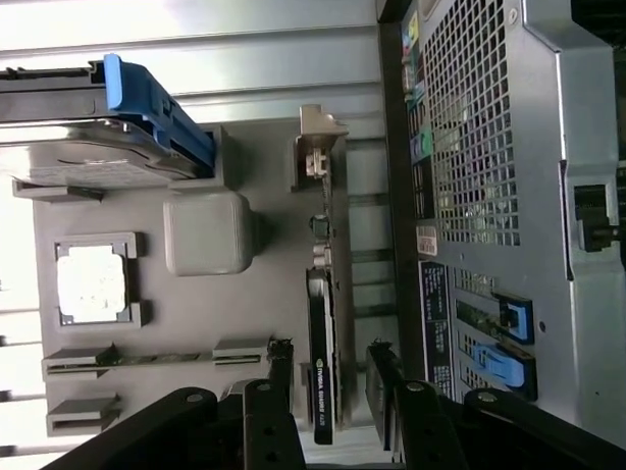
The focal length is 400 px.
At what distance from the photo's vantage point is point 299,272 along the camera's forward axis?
28.2cm

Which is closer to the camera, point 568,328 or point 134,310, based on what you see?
point 568,328

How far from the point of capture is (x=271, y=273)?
0.922 feet

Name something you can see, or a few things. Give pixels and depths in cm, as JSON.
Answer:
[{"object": "silver bracket", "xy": [320, 152], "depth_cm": 20.3}, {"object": "gpu", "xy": [322, 398], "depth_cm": 21.2}]

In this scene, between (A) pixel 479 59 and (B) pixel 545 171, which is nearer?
(B) pixel 545 171

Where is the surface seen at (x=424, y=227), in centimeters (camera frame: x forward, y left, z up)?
(25.6, -7.1, 0.4)

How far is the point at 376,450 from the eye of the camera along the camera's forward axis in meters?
0.289

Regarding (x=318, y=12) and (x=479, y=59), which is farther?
(x=318, y=12)

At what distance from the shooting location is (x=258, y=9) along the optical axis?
0.284 meters

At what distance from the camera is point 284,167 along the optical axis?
281 mm

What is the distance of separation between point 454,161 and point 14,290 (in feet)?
1.003

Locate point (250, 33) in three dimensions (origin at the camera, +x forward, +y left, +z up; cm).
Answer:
(28.3, 4.4, 14.3)

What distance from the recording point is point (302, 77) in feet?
0.936

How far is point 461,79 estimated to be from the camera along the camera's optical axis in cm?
18.7

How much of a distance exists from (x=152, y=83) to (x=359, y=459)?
27.8 centimetres

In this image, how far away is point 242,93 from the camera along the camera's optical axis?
0.935ft

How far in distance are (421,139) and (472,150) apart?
0.072 meters

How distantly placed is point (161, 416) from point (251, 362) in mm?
173
